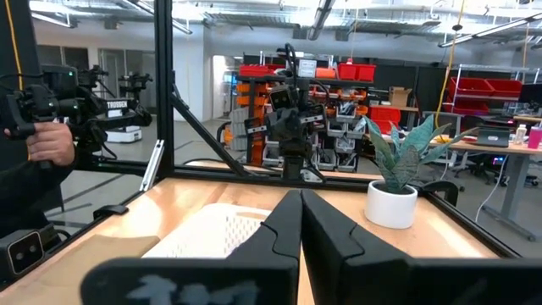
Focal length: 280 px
The distance from the camera to the spot at 80,89 is 2.5 ft.
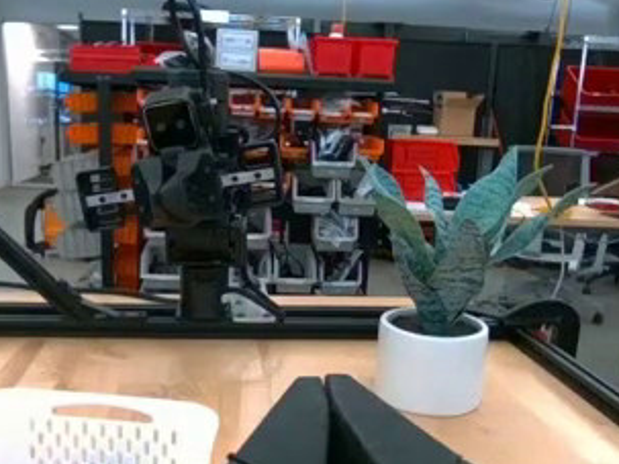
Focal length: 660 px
The distance from the camera to the spot at 315,415 is 0.3 ft.
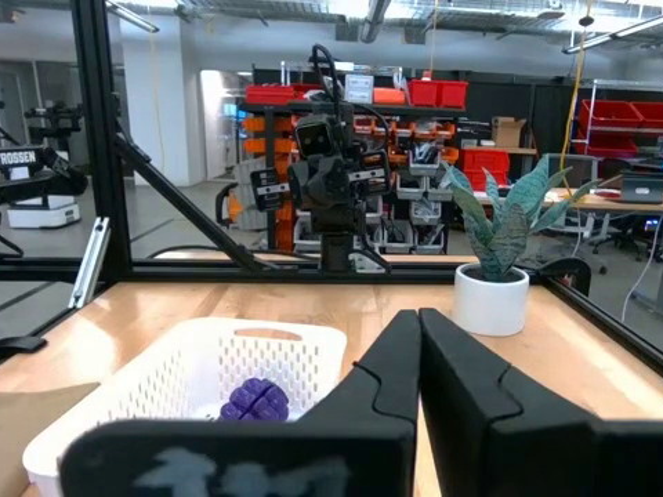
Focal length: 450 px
The distance from the camera to the spot at 196,100 is 16.5 ft.
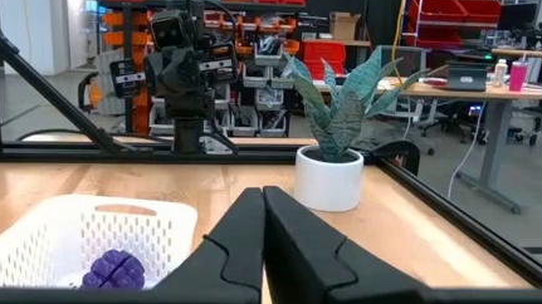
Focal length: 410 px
The distance from the camera to the spot at 286,87 is 7.5 ft.
